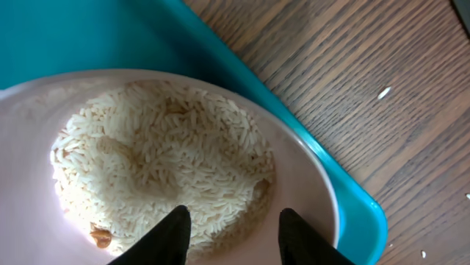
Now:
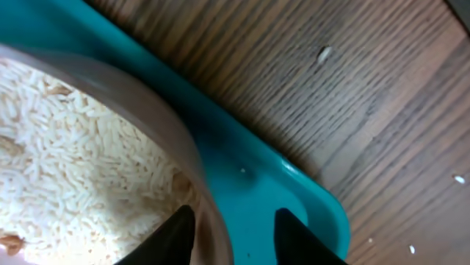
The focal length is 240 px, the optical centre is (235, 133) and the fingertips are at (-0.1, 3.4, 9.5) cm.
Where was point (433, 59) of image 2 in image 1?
[464, 102]
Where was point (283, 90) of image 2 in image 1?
[346, 118]
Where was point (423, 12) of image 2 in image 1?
[462, 67]
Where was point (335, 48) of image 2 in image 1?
[392, 89]
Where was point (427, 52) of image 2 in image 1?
[461, 96]
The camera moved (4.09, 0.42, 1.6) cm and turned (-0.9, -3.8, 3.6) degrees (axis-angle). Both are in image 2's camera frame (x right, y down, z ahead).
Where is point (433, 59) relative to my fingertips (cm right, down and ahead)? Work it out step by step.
Same point in image 1: (464, 102)
Lens distortion: small
Corrected for the turn = (464, 102) rotated by (0.9, 3.8, -3.6) degrees = (494, 80)
Shift in x = 494 − 433 = 61 px
Pixels from centre = 494 − 235 = 259 px
Depth = (focal length × move right − pixels from centre × move ahead) ÷ shift = (240 × 4.09 − 259 × 1.6) ÷ 61 = (981.6 − 414.4) ÷ 61 = 567.2 ÷ 61 = 9.3 cm
Right of the camera = (x − centre x) × depth ÷ focal length = (433 − 235) × 9.3 ÷ 240 = 7.7 cm
Down from the camera = (y − centre y) × depth ÷ focal length = (59 − 133) × 9.3 ÷ 240 = -2.9 cm
Offset = (right, down, depth) − fingertips = (7.7, -2.9, 9.3) − (-0.1, 3.4, 9.5) = (7.8, -6.3, -0.2) cm
Would closing now pinch that exact spot? no
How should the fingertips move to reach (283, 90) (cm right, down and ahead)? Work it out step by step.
Same point in image 1: (346, 118)
Lens distortion: small
Corrected for the turn = (346, 118) rotated by (0.9, 3.8, -3.6) degrees = (365, 106)
Shift in x = 365 − 283 = 82 px
Pixels from centre = 365 − 235 = 130 px
Depth = (focal length × move right − pixels from centre × move ahead) ÷ shift = (240 × 4.09 − 130 × 1.6) ÷ 82 = (981.6 − 208) ÷ 82 = 773.6 ÷ 82 = 9.4 cm
Right of the camera = (x − centre x) × depth ÷ focal length = (283 − 235) × 9.4 ÷ 240 = 1.9 cm
Down from the camera = (y − centre y) × depth ÷ focal length = (90 − 133) × 9.4 ÷ 240 = -1.7 cm
Offset = (right, down, depth) − fingertips = (1.9, -1.7, 9.4) − (-0.1, 3.4, 9.5) = (2.0, -5.1, -0.1) cm
Would closing now pinch that exact spot? no
